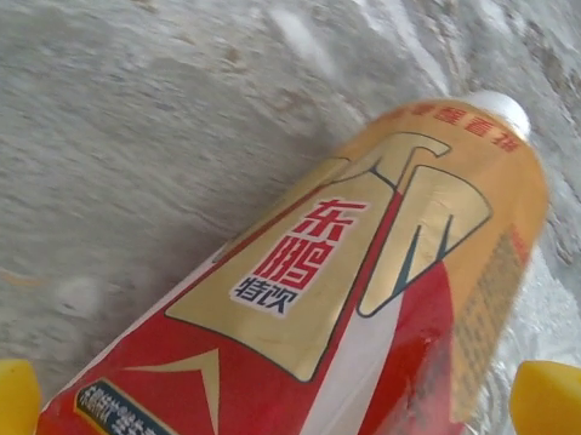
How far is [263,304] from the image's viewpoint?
94 mm

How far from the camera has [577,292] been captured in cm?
33.3

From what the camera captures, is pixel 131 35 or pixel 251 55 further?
pixel 251 55

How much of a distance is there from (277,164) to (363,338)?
0.08 m

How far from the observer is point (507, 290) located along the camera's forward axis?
12.3cm

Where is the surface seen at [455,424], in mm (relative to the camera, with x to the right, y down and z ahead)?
(36, 45, 106)

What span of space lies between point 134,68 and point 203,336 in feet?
0.25

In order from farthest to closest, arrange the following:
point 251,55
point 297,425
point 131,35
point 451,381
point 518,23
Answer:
point 518,23 > point 251,55 > point 131,35 > point 451,381 > point 297,425

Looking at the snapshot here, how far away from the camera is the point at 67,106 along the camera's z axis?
0.12 meters

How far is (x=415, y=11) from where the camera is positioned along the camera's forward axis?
0.22 metres

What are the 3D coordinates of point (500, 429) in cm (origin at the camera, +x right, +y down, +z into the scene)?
(10.8, 11.0, 25.2)

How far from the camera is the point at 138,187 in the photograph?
4.98 inches

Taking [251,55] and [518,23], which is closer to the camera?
[251,55]

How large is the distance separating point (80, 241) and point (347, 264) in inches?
2.59

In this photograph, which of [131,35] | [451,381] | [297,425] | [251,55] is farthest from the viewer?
[251,55]

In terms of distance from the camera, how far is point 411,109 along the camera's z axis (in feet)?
0.48

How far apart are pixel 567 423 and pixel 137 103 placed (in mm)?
118

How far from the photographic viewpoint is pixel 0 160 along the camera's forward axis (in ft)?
0.34

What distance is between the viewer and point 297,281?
0.10 m

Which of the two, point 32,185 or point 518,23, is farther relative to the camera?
point 518,23

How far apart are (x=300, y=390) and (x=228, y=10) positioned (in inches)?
4.64

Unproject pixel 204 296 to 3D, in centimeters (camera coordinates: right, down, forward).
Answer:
(-1.8, 1.7, 10.0)

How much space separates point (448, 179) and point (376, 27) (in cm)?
10.3
